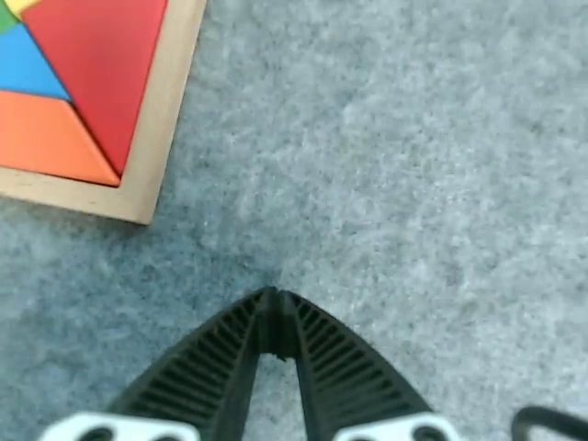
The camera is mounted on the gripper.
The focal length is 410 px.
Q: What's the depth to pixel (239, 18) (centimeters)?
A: Roughly 15.1 cm.
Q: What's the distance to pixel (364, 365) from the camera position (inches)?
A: Depth: 3.7 in.
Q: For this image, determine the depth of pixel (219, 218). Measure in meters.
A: Around 0.140 m.
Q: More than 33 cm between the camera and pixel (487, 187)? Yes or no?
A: no
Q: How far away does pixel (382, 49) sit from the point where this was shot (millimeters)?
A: Maybe 147 mm.
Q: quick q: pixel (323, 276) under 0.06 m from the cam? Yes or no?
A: no
